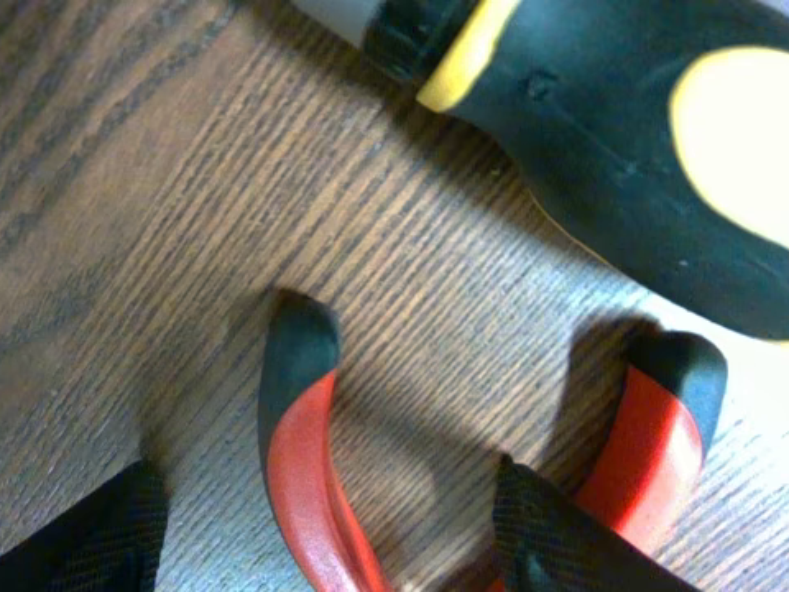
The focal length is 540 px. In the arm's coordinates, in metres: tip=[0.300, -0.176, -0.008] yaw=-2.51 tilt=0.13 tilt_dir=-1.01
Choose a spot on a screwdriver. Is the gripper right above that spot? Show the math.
Screwdriver: at (668, 107)
Going straight down, the gripper lands at: (327, 490)
Gap right in the picture ≈ 0.035 m
Gap up in the picture ≈ 0.063 m
Picture right, in the arm's axes = (cos(yaw), sin(yaw)) = (cos(-2.51), sin(-2.51)) = (-0.807, -0.590)
Picture up, in the arm's axes = (-sin(yaw), cos(yaw)) = (0.590, -0.807)
Move = gap right × picture right + gap up × picture up = 0.035 × (-0.807, -0.590) + 0.063 × (0.590, -0.807) = (0.009, -0.071) m
New position = tip + move = (0.300, -0.176) + (0.009, -0.071) = (0.309, -0.247) m
Distance to move = √(0.009² + (-0.071)²) = 0.072 m
Lined up (within 0.02 m)? 0.072 ≥ 0.02, so no
